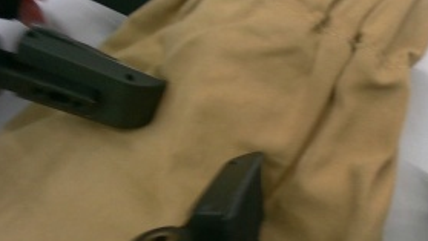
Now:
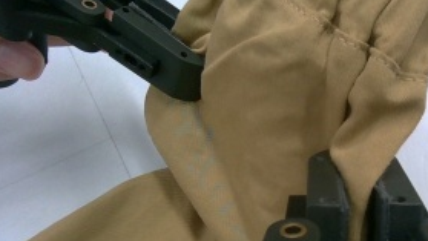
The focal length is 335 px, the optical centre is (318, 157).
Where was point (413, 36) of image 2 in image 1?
moved
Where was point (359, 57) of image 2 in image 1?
moved
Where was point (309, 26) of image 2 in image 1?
moved
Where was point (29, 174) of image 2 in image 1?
out of view
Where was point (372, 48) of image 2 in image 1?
moved
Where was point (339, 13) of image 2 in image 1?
moved
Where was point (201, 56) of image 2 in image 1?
moved
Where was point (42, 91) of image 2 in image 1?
out of view
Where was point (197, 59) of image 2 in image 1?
moved
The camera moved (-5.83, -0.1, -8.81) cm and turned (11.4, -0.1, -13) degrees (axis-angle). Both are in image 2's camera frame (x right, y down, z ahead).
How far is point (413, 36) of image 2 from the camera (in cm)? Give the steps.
Match in image 1: it moved, so can't triangulate
Depth by eye ≈ 8.2 cm
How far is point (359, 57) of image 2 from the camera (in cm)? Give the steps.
Match in image 1: it moved, so can't triangulate
Depth by eye ≈ 8.6 cm
